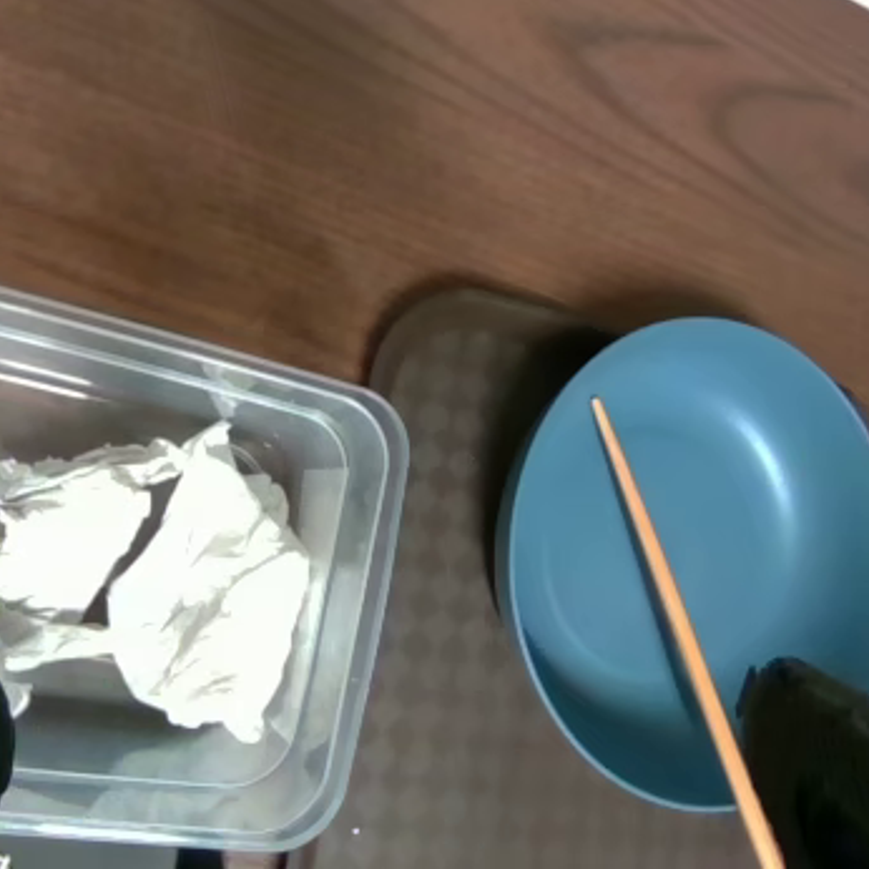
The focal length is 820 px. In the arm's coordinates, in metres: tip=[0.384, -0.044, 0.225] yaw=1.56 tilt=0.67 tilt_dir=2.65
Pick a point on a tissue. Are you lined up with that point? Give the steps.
Tissue: pixel (167, 581)
Going straight down, the gripper lands at: (164, 583)
Error right in the image ≈ 0.001 m
Error up in the image ≈ 0.001 m
Image right, in the arm's axes = (cos(yaw), sin(yaw)) = (cos(1.56), sin(1.56)) = (0.011, 1.000)
Image up, in the arm's axes = (-sin(yaw), cos(yaw)) = (-1.000, 0.011)
Move = error right · image right + error up · image up = 0.001 · (0.011, 1.000) + 0.001 · (-1.000, 0.011) = (-0.001, 0.001) m
New position = tip + move = (0.384, -0.044) + (-0.001, 0.001) = (0.383, -0.043) m
Length of the move = √((-0.001)² + 0.001²) = 0.001 m
Lined up (within 0.02 m)? 0.001 < 0.02, so yes
